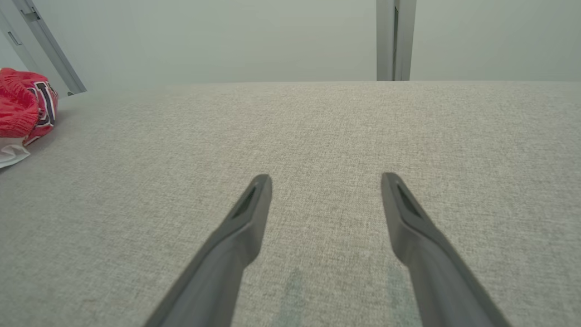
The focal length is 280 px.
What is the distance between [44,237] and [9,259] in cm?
2.4

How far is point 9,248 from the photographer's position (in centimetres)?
19.9

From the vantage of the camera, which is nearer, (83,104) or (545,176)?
(545,176)

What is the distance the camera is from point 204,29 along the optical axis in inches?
27.29

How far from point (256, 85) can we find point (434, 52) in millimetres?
399

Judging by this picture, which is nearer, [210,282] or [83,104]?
[210,282]

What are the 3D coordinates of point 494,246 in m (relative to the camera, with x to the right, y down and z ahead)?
(0.102, 0.042, 0.127)

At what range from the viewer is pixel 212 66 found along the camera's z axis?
0.755m

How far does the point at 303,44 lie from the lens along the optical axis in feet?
2.066

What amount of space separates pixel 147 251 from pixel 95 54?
952mm

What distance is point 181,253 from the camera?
0.164 meters

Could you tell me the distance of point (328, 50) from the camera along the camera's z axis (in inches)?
24.41

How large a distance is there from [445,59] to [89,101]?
0.651 metres

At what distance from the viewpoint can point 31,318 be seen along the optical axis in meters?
0.153

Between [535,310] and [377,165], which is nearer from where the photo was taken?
[535,310]

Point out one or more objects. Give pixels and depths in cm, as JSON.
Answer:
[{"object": "metal post", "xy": [396, 22], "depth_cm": 54.3}]

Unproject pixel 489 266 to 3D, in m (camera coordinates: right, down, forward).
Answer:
(0.094, 0.049, 0.121)

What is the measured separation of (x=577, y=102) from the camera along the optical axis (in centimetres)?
21.8
